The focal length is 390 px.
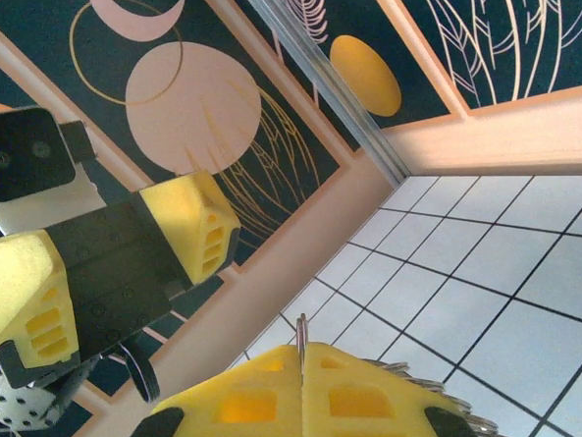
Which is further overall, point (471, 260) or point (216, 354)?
point (216, 354)

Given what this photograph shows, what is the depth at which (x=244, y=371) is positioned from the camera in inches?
2.98

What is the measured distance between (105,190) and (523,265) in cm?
67.5

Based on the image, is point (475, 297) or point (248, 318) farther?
point (248, 318)

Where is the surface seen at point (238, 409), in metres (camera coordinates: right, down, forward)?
(-0.010, 0.035, 0.071)

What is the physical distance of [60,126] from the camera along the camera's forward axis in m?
0.21

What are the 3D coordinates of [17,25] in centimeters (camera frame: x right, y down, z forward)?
(-45.3, -32.0, 64.3)

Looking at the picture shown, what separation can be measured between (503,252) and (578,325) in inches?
5.60

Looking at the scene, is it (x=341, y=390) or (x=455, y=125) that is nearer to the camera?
(x=341, y=390)

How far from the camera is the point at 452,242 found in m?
0.57

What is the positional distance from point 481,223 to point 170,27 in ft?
2.09

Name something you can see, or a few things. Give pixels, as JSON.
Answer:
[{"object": "keyring", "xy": [301, 329]}]

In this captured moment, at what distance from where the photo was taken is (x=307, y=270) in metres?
0.84

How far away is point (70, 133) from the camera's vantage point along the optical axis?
211 mm

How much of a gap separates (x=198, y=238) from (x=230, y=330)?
0.66 metres

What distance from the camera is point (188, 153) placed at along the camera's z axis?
75.3 centimetres

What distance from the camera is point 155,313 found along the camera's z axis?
0.20 meters

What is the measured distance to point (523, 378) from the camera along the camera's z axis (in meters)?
0.35
